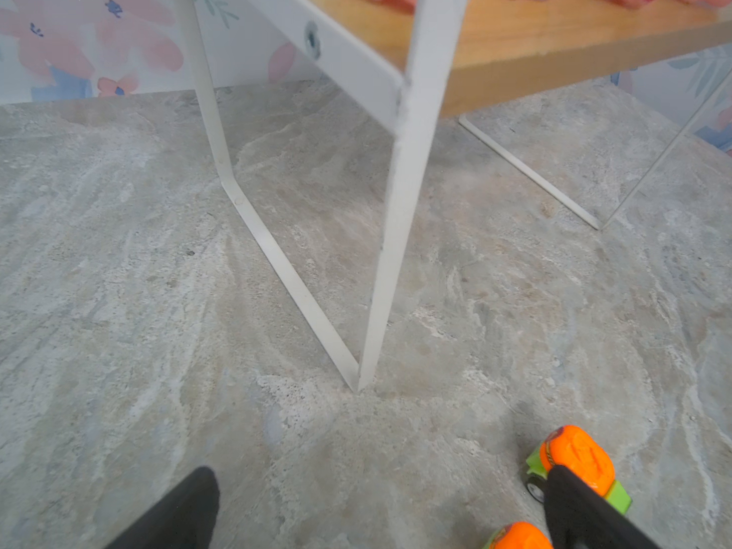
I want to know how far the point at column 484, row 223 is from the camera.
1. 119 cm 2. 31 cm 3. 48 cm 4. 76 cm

2

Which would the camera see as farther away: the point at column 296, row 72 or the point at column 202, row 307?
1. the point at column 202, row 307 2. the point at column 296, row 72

2

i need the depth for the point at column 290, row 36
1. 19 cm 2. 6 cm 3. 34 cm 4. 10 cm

4

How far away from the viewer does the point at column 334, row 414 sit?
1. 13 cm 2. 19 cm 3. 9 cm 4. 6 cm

2

